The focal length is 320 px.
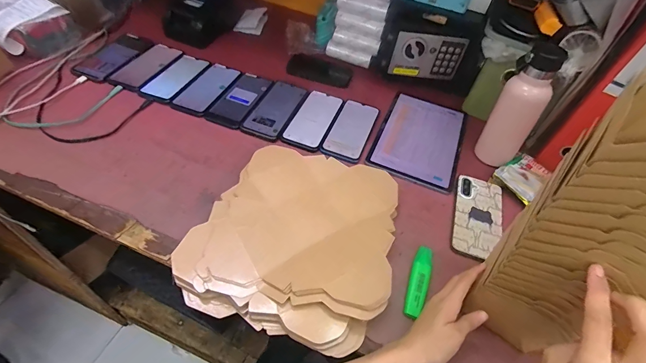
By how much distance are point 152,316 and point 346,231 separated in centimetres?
79.7

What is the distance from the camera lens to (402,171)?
59.1 cm

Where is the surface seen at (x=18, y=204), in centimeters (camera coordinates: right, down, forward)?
(-58.1, 4.3, 62.8)

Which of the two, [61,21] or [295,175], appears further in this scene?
[61,21]

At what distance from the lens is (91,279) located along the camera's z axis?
2.947 ft

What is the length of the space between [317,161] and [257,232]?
16.2 centimetres

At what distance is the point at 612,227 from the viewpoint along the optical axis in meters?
0.230

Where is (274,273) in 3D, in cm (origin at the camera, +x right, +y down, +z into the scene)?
(-6.3, 12.0, 42.4)

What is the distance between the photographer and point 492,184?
581mm

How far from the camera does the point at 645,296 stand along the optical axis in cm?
25.2

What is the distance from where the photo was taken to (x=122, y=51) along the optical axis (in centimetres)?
72.1

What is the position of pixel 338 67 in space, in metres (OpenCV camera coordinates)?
(0.038, -0.276, 0.785)

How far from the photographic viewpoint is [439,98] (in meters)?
0.807

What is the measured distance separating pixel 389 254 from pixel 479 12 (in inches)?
21.44

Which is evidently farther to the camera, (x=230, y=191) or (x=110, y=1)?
(x=110, y=1)

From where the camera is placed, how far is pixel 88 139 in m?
0.573

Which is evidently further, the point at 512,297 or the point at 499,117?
the point at 499,117

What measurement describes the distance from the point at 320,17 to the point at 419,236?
0.580m

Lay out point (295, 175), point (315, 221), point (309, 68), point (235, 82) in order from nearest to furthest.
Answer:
1. point (315, 221)
2. point (295, 175)
3. point (235, 82)
4. point (309, 68)

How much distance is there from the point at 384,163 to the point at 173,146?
0.373 meters

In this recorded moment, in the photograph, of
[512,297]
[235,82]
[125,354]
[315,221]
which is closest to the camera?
[512,297]

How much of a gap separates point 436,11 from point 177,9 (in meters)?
0.584

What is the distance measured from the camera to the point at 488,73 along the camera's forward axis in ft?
2.136
